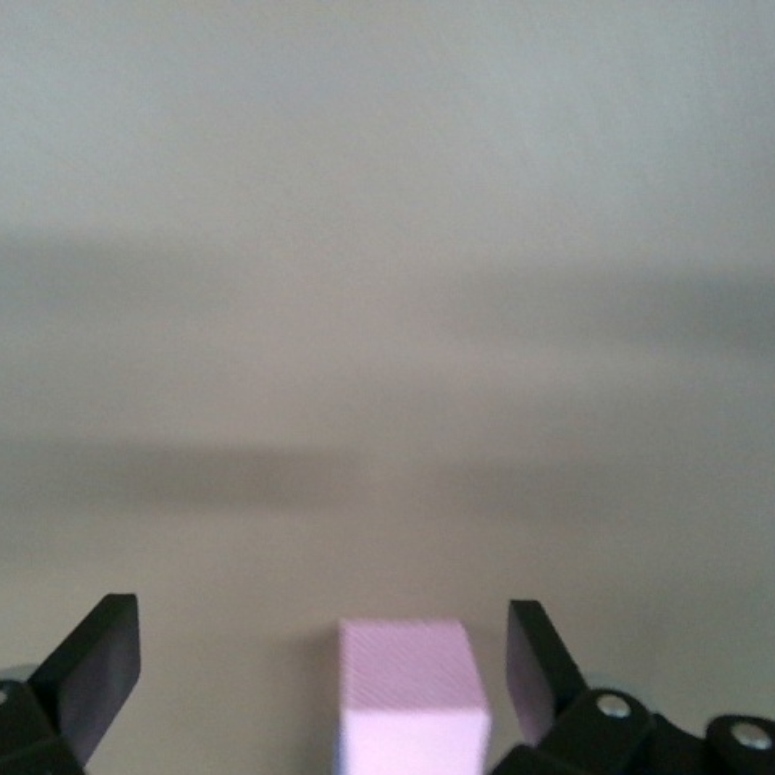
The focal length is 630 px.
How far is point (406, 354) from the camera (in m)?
0.262
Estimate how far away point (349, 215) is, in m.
0.244
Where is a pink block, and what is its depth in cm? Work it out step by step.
Pixel: (414, 703)
Edges: (341, 697), (485, 697)
Apparent span = 485 - 341 = 144 px
Actual span ~ 6.0 cm
Depth = focal length * actual span / apparent span = 630 * 6.0 / 144 = 26.2 cm
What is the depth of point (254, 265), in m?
0.248
